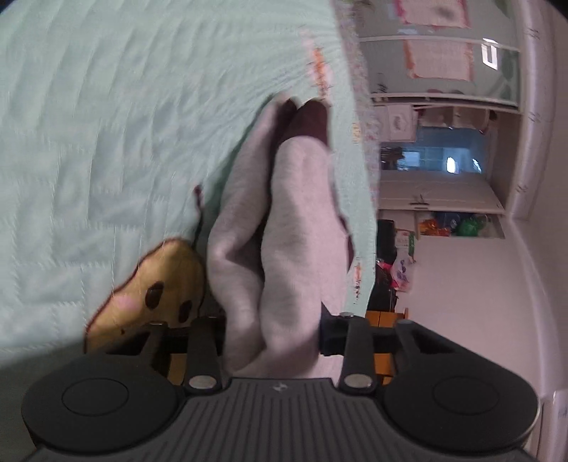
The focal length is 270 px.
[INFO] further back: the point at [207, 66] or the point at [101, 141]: the point at [207, 66]
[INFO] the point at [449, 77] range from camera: 1.6 meters
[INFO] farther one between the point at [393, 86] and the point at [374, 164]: the point at [393, 86]
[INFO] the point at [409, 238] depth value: 2.2 meters
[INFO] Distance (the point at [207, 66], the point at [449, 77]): 2.5 meters
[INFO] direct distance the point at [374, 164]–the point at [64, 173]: 1.4 meters
